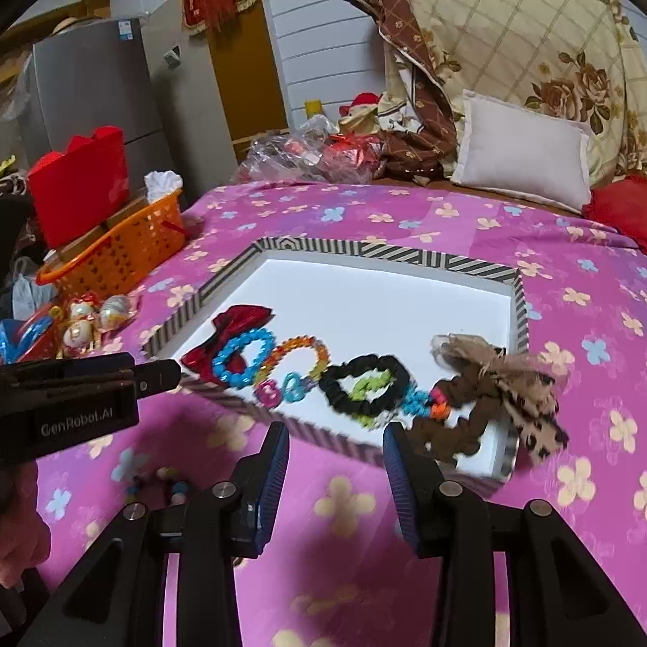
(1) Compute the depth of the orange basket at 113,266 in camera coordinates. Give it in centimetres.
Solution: It's 41.1 centimetres away.
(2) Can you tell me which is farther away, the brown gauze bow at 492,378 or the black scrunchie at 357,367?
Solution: The black scrunchie, it's more distant.
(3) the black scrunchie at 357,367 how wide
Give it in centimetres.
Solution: That'd be about 6.3 centimetres.
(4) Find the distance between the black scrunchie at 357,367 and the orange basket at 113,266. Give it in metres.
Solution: I get 0.452 metres.
